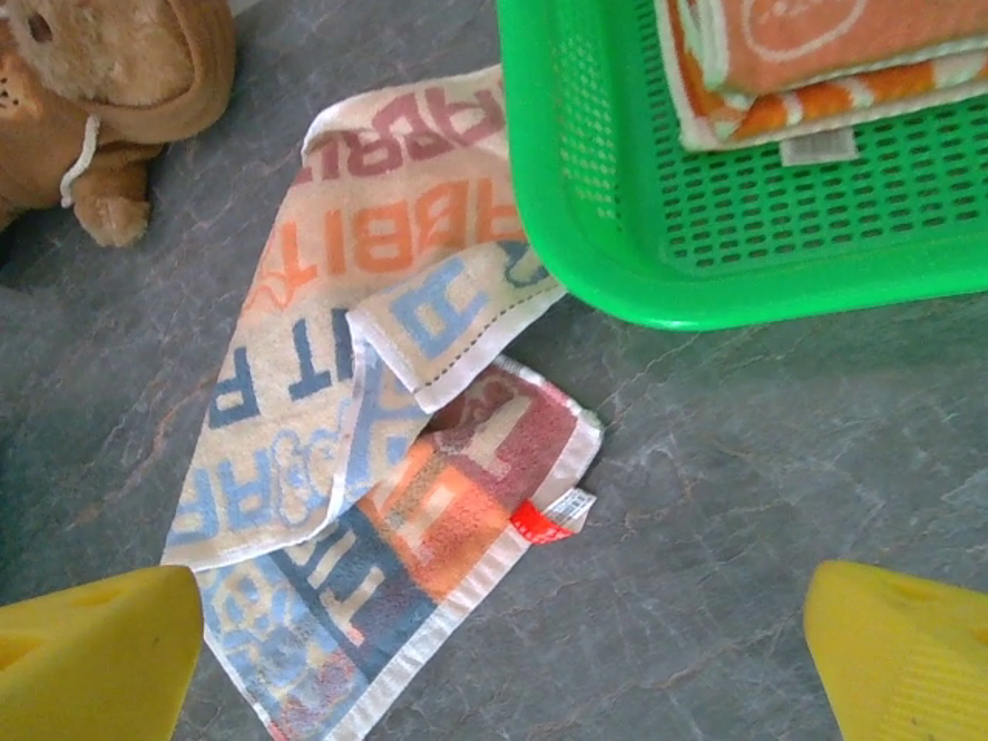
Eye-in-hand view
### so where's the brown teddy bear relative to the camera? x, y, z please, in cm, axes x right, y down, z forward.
[-22.9, -16.6, 35.0]

